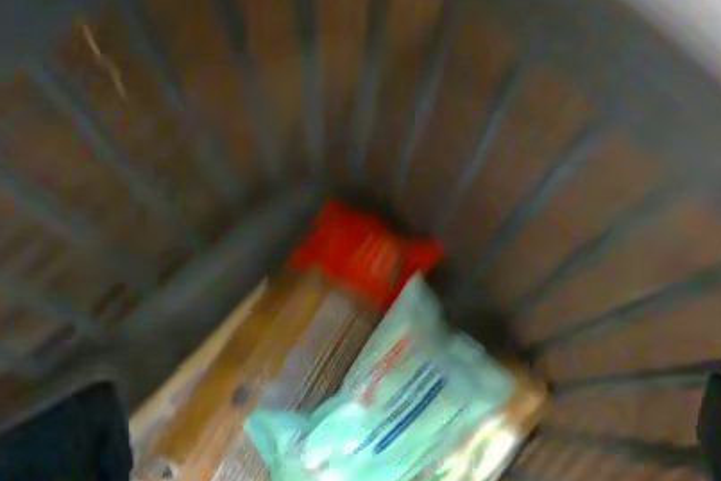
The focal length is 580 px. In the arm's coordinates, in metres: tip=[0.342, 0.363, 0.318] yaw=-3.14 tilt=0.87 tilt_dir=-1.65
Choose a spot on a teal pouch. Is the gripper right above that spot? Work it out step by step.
Teal pouch: at (362, 440)
Going straight down, the gripper lands at: (368, 442)
Gap right in the picture: about -0.004 m
Gap up in the picture: about 0.001 m
Picture right, in the arm's axes = (cos(yaw), sin(yaw)) = (cos(-3.14), sin(-3.14)) = (-1.000, -0.002)
Picture up, in the arm's axes = (-sin(yaw), cos(yaw)) = (0.002, -1.000)
Move = gap right * picture right + gap up * picture up = -0.004 * (-1.000, -0.002) + 0.001 * (0.002, -1.000) = (0.004, -0.001) m
Target = tip + move = (0.342, 0.363) + (0.004, -0.001) = (0.346, 0.362) m
Length of the move = sqrt(0.004^2 + (-0.001)^2) = 0.004 m
Lined up (within 0.02 m)? 0.004 < 0.02, so yes
